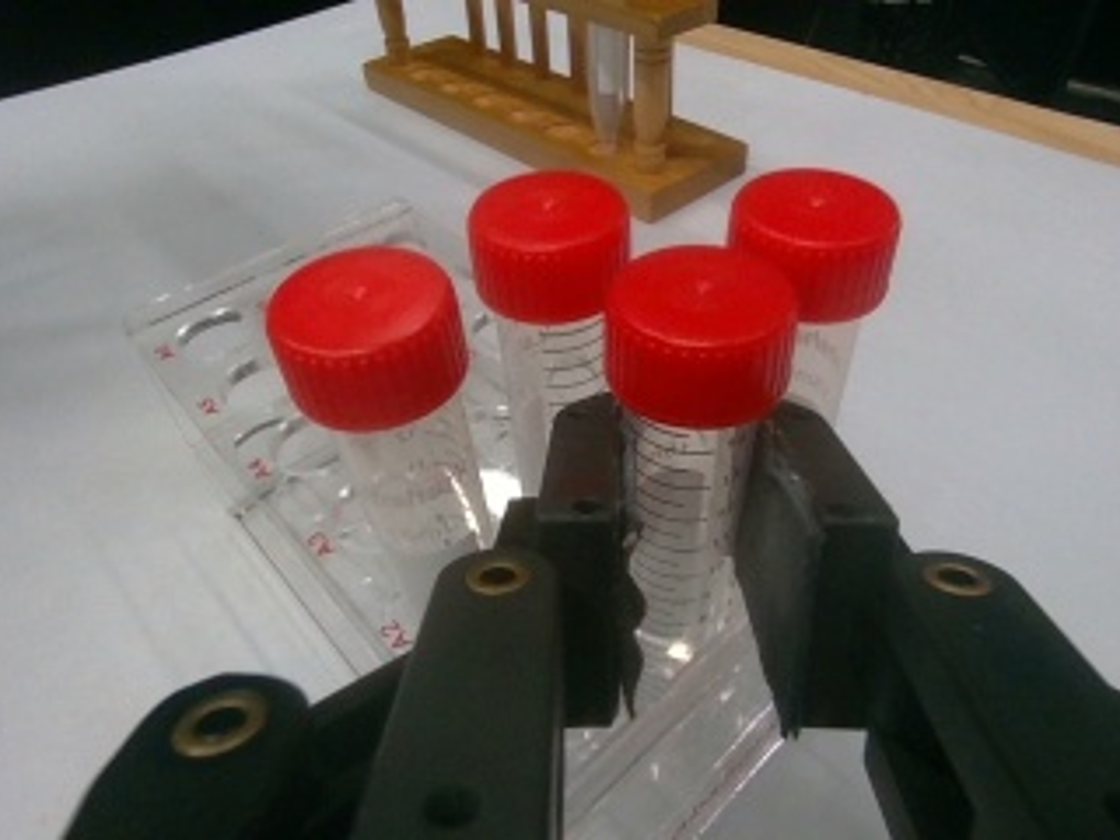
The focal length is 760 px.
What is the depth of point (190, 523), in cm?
22.5
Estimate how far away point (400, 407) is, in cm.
8.3
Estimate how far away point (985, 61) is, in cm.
182.3
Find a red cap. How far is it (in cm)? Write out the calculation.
Pixel: (365, 309)
Edge pixels: (279, 361), (459, 316)
Span in pixels = sqrt((459 - 279)**2 + (361 - 316)**2) = 186 px
Real span ~ 1.9 cm
Distance = focal length * real span / span in pixels = 760 * 1.9 / 186 = 7.8 cm
